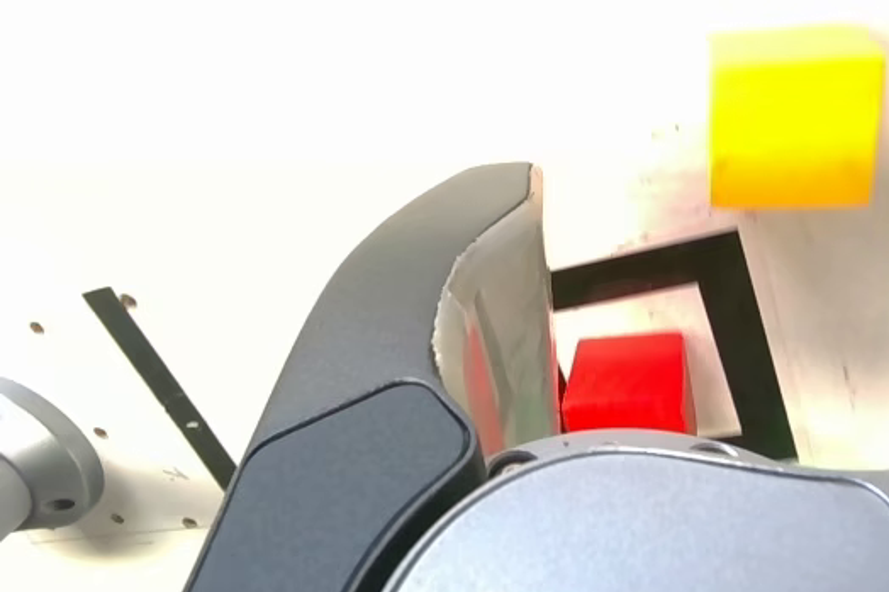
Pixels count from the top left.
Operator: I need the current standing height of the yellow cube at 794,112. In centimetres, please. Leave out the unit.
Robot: 4.0
